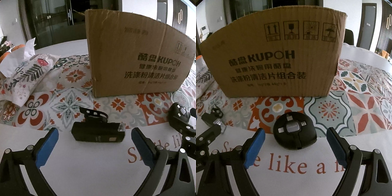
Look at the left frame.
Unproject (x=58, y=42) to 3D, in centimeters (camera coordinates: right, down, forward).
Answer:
(-28.7, -41.2, 55.0)

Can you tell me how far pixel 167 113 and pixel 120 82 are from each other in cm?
12.2

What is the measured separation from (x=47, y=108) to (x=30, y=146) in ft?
0.39

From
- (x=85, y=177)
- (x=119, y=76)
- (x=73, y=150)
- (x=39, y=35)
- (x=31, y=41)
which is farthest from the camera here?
(x=39, y=35)

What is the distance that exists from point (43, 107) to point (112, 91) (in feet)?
0.48

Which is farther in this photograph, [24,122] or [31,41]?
[31,41]

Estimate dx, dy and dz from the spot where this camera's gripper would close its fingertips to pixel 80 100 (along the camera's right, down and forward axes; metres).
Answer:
(-0.030, -0.037, 0.052)

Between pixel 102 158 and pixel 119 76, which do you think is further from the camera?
pixel 119 76

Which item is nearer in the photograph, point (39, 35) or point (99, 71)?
point (99, 71)

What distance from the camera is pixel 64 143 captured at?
12.5 cm

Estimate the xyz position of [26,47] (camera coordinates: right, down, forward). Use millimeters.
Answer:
(-197, -147, 174)

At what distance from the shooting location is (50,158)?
107mm

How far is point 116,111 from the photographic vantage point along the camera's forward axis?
0.16 m

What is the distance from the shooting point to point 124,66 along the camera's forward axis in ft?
0.42

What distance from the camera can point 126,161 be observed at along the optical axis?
4.15 inches

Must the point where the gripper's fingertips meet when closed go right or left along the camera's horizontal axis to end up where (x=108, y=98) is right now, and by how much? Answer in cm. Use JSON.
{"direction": "right", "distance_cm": 2.6}

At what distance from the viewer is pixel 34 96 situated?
7.67 inches

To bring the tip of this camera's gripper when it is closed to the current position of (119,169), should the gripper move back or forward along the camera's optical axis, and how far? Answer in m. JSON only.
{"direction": "back", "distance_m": 0.030}

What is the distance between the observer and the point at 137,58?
0.12 metres

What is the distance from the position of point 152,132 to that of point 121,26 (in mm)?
164

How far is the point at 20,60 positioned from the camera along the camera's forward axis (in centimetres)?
17.3

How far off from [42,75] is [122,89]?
210 millimetres

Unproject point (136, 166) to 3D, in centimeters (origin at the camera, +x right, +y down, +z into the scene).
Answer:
(5.6, 9.8, 9.8)

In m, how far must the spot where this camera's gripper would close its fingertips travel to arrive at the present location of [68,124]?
0.05

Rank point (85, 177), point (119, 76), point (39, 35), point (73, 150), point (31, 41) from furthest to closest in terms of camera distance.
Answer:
point (39, 35), point (31, 41), point (119, 76), point (73, 150), point (85, 177)

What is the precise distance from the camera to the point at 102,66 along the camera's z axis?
0.13 metres

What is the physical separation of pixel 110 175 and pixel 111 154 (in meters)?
0.03
